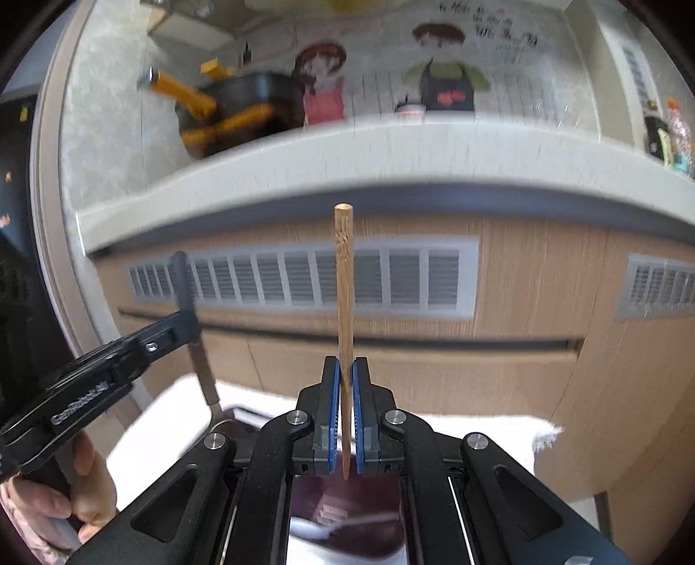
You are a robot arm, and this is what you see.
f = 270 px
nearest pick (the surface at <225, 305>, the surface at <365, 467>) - The surface at <365, 467>
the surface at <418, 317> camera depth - 0.266 m
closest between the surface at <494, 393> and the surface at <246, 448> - The surface at <246, 448>
